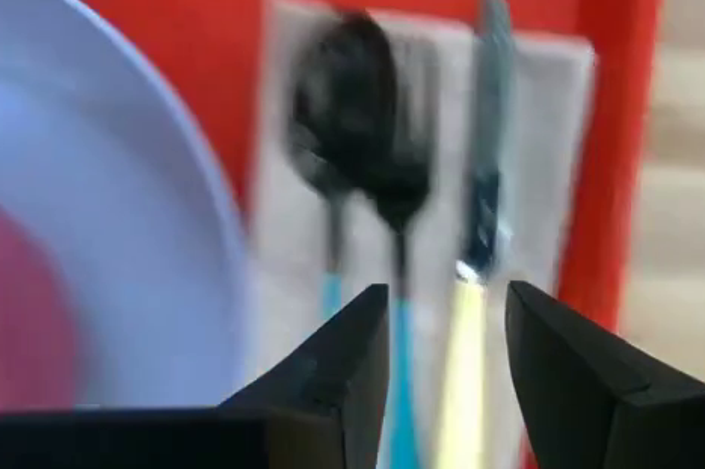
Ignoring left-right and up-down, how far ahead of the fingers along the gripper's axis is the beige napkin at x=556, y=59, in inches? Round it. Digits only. 3
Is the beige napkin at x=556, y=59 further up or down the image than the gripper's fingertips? Up.
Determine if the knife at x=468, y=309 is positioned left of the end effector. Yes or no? No.
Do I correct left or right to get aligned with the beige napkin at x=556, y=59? right
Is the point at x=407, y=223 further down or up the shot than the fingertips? Up.
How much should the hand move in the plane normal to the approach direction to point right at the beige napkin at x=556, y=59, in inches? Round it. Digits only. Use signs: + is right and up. 2, 2
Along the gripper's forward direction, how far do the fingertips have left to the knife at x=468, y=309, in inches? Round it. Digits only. 3
